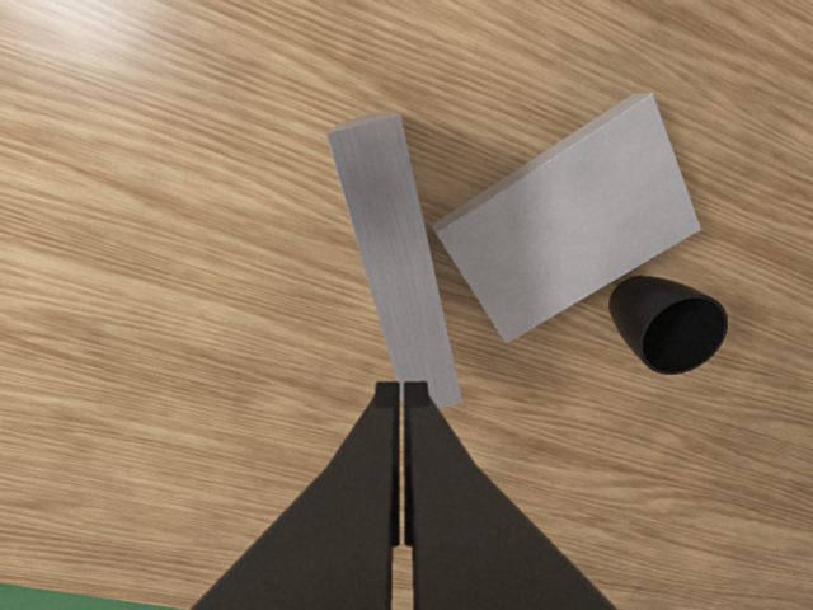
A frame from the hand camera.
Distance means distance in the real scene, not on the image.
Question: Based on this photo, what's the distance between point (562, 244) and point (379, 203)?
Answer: 15 cm

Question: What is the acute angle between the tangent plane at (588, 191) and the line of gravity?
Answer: 90 deg

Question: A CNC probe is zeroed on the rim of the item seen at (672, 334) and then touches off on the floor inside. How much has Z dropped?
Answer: 5 cm

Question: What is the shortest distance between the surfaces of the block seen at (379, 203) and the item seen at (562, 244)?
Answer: 1 cm

